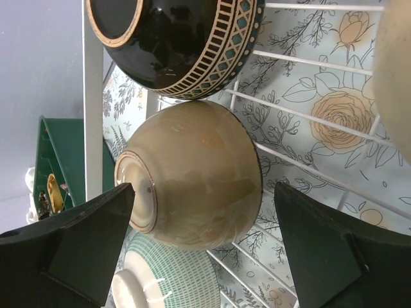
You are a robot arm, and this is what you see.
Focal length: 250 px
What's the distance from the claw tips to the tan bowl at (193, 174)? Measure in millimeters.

14

